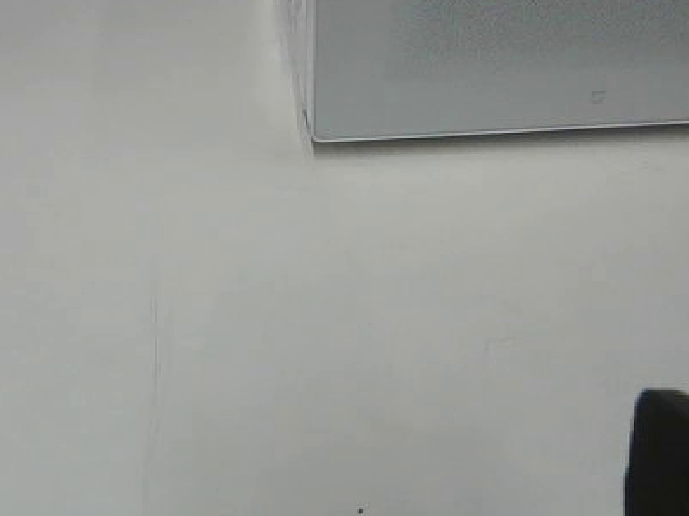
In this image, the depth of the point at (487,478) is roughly 15.8 in.
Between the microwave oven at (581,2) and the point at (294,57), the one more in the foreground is the microwave oven at (581,2).
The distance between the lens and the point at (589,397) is 17.0 in.
